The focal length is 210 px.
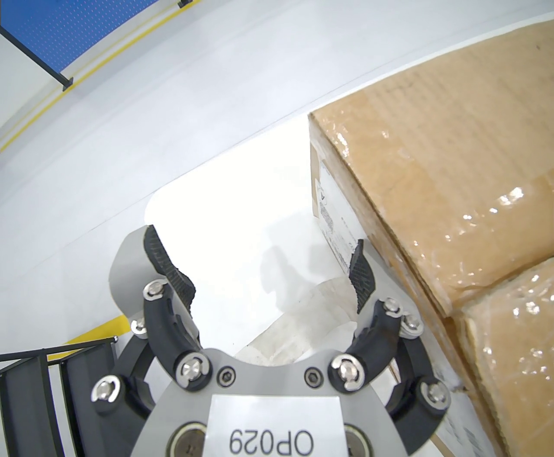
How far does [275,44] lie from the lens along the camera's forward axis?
128.4cm

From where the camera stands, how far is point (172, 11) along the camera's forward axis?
1.743 metres

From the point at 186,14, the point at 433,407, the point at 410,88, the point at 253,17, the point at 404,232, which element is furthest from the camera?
the point at 186,14

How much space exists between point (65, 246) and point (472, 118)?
6.094ft

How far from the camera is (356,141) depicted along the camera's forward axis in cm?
10.3

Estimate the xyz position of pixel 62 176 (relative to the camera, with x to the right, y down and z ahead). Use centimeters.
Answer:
(-156.8, -42.7, 147.6)

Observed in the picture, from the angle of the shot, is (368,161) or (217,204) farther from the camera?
(217,204)

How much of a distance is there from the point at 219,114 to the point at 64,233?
4.216 ft

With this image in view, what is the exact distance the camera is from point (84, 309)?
3.660 feet

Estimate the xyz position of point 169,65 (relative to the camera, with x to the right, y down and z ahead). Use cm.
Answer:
(-75.6, -127.2, 150.3)

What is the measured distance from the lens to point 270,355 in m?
0.237

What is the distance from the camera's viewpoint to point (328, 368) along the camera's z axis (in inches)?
2.46

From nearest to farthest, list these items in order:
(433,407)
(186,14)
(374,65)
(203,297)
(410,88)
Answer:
1. (433,407)
2. (410,88)
3. (203,297)
4. (374,65)
5. (186,14)

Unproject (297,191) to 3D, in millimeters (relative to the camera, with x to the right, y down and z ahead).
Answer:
(40, -57, 284)

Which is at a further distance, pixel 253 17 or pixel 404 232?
pixel 253 17

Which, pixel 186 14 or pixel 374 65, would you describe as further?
pixel 186 14

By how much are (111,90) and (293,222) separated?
7.310ft

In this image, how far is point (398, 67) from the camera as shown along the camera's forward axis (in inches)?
39.97

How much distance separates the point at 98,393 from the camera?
0.063 metres

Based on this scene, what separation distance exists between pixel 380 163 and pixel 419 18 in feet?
5.834

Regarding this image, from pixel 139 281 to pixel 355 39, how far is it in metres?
1.665

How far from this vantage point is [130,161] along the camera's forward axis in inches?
51.96

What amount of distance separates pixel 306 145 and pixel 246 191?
0.364 ft
